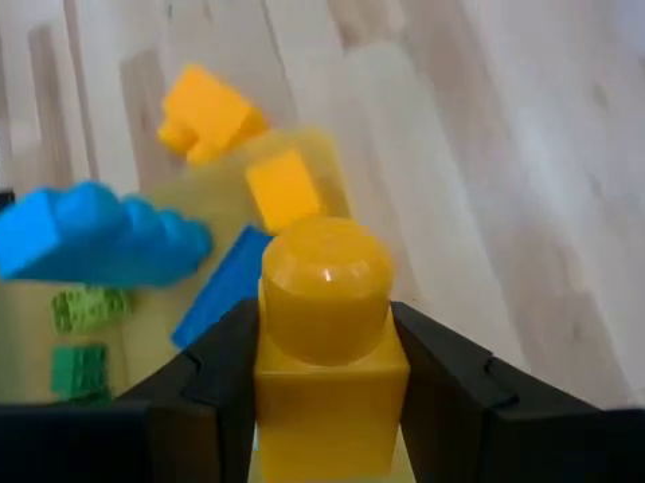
Q: Given pixel column 23, row 294 and pixel column 571, row 354, return the one closer to the camera.
A. pixel column 23, row 294
B. pixel column 571, row 354
A: B
Q: Okay, how far behind pixel column 550, row 329 does pixel column 409, row 20 sit?
A. 7.9cm
B. 4.4cm
A: B
Q: In this picture, how far from the camera is pixel column 278, row 130?
A. 30.9cm
B. 14.6cm
A: A
Q: From where this photo was taken, how far away is pixel column 430, row 374?
A. 7.9cm
B. 14.4cm
C. 26.5cm
D. 48.8cm
A: A
Q: Let me check the distance from pixel column 571, row 354 to pixel column 409, row 20.
A. 23.1cm
B. 10.6cm
A: A
Q: Under 3.7cm from the camera, pixel column 493, row 440?
A. No
B. Yes
A: A
